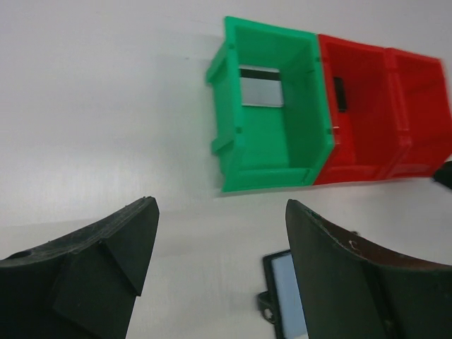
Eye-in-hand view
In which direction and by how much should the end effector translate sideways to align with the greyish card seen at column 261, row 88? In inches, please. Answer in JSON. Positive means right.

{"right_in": 2}

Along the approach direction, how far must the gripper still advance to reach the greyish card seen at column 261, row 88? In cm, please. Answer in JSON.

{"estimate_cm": 23}

